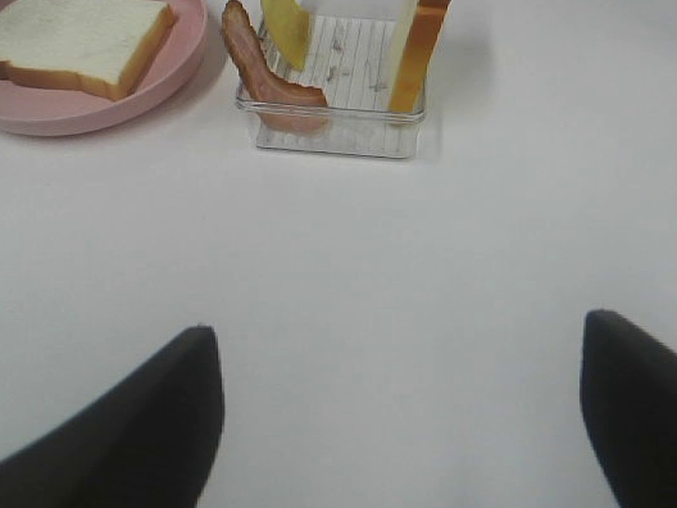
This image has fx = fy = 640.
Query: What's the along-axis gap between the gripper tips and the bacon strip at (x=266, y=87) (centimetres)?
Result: 35.9
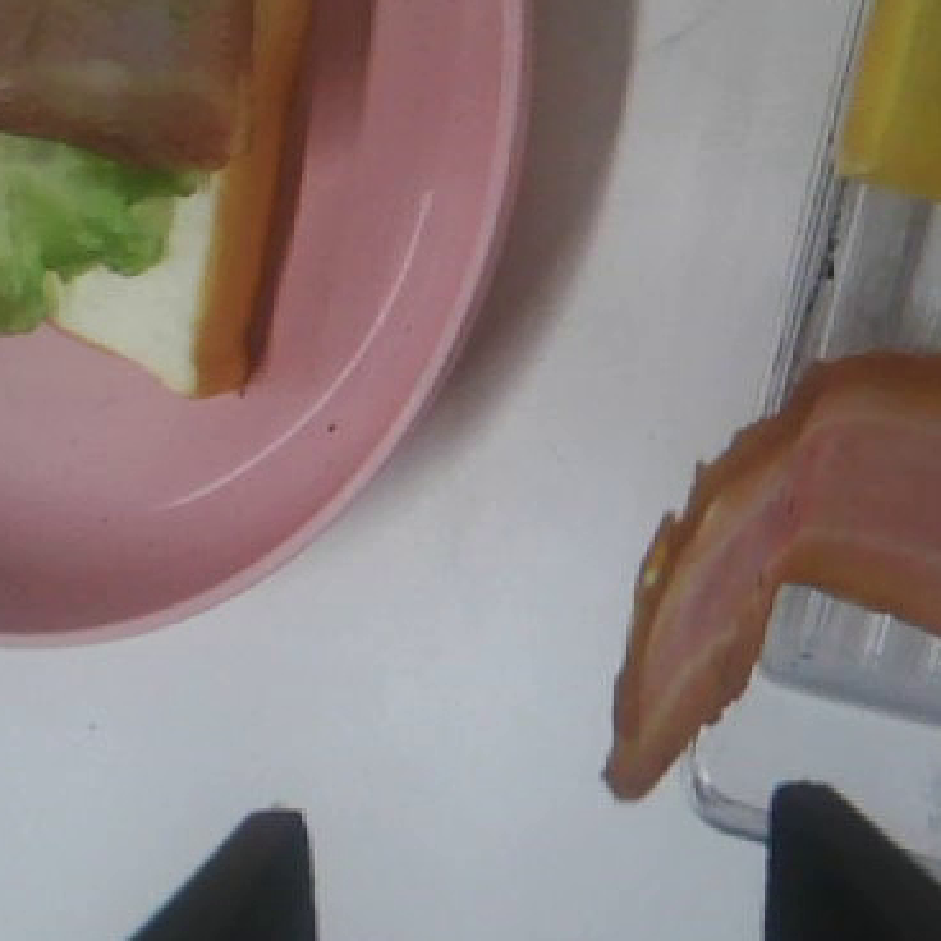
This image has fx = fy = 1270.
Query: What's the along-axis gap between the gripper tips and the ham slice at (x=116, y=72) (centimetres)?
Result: 12.6
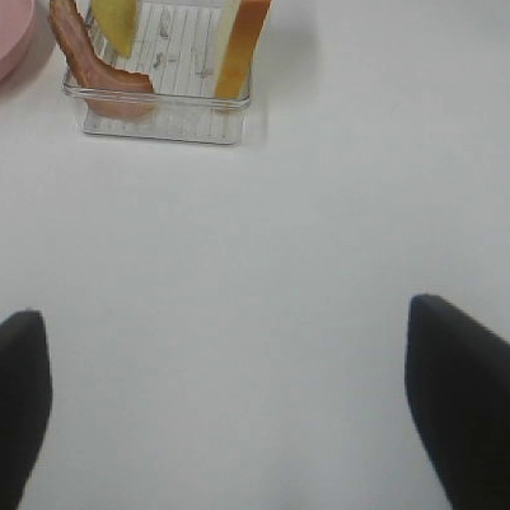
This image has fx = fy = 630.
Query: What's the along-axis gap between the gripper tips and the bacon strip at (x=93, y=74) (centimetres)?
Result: 35.9
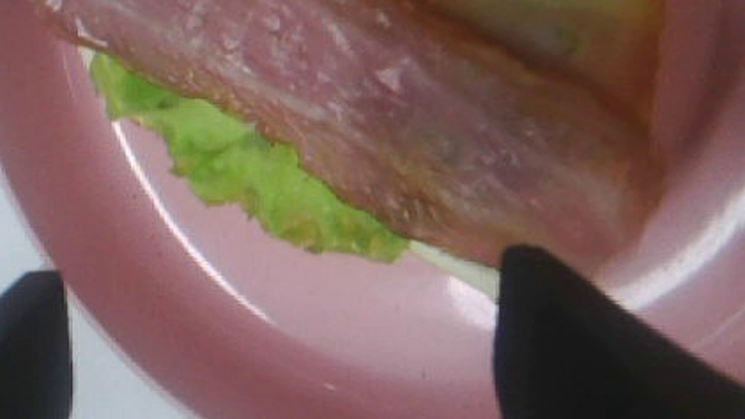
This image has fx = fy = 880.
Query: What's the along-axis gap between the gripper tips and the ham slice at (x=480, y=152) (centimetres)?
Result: 4.1
